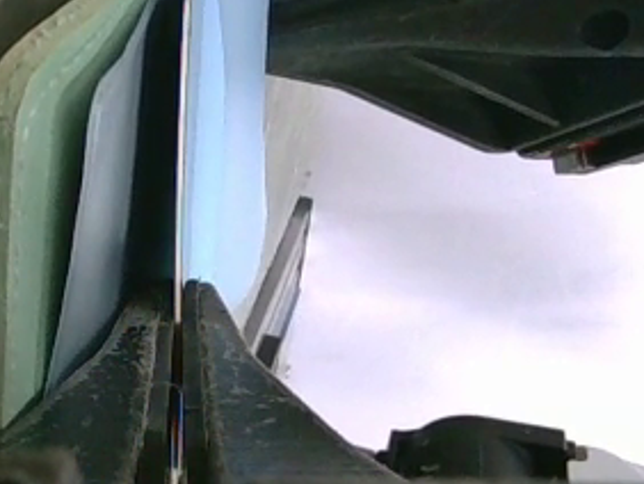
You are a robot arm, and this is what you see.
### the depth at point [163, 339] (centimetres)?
roughly 11.3 centimetres

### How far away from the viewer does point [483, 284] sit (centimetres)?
roughly 69.7 centimetres

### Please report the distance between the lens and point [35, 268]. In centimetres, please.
roughly 9.6 centimetres

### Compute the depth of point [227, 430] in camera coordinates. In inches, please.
roughly 3.4 inches

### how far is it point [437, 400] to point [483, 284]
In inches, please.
roughly 4.2 inches

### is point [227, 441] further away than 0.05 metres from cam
yep

